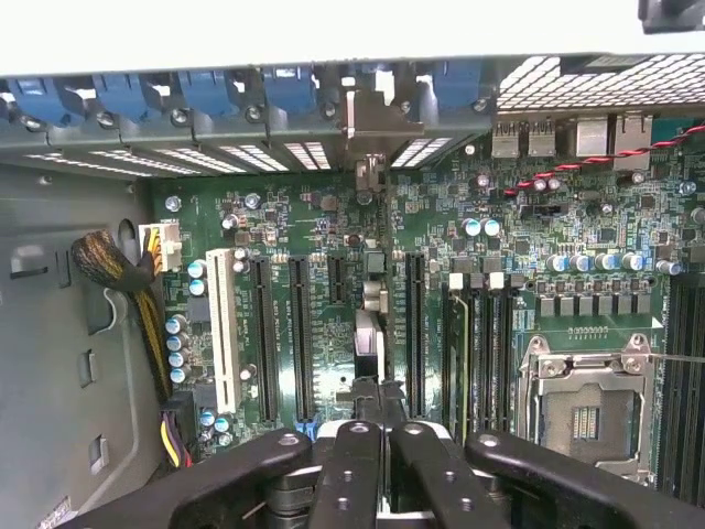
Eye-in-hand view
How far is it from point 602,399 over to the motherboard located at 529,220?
~10.8 cm.
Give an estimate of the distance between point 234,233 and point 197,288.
~3.4 cm.
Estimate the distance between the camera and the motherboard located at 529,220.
~22.8 cm.
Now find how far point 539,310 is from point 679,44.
~17.3 cm.
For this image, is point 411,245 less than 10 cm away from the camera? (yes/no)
No.
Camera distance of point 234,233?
~22.9 cm.
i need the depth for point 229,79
~10.5 cm.
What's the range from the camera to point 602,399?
~23.8 cm.
